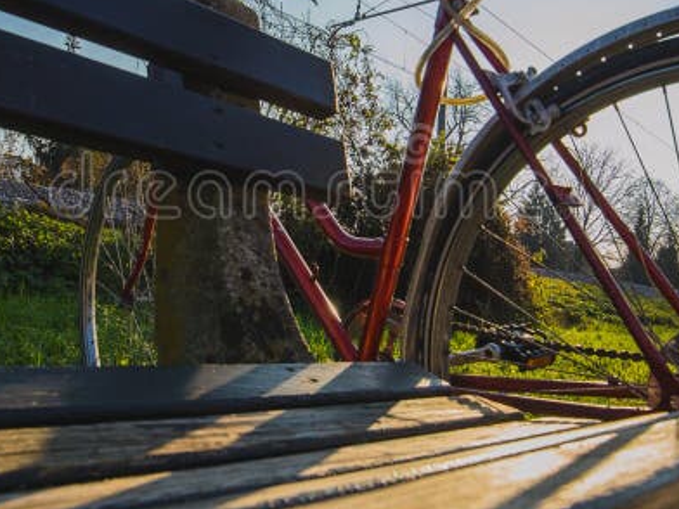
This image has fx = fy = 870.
[INFO] camera-to-bicycle front wheel located at (118, 270) distance (metres): 1.9
